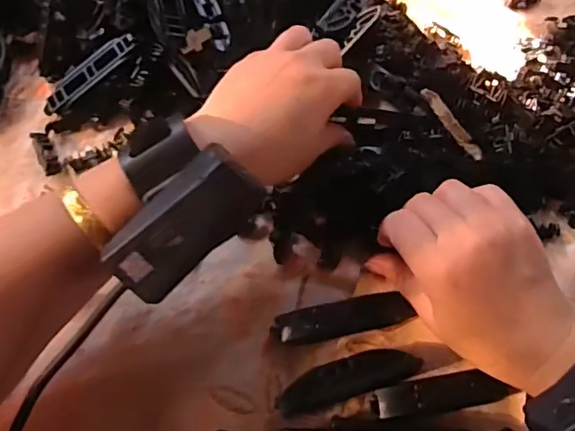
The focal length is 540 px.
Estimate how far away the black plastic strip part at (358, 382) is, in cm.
29.9
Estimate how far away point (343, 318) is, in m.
0.310
